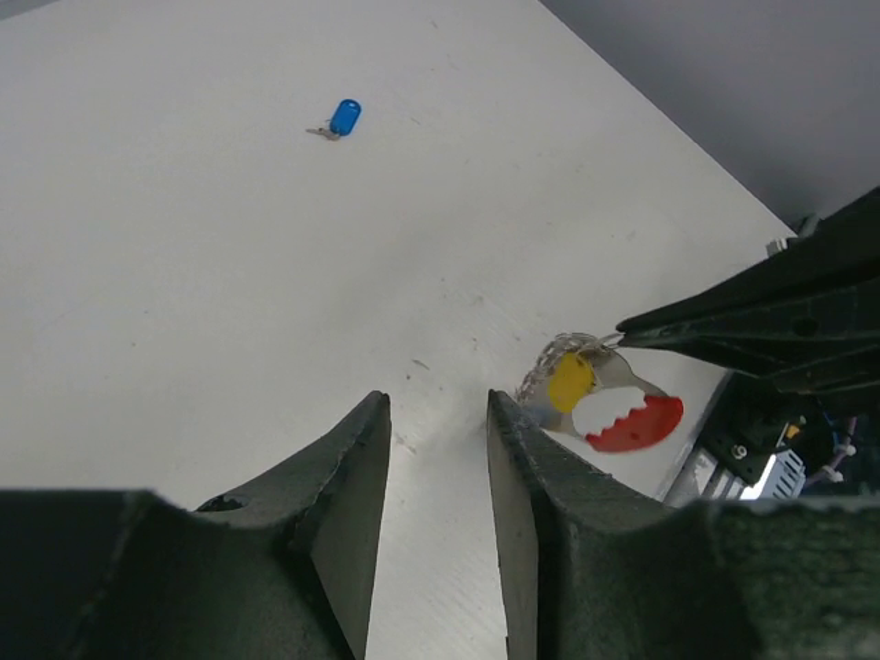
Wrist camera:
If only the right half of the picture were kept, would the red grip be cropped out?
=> No
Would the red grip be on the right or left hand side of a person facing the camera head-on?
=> Left
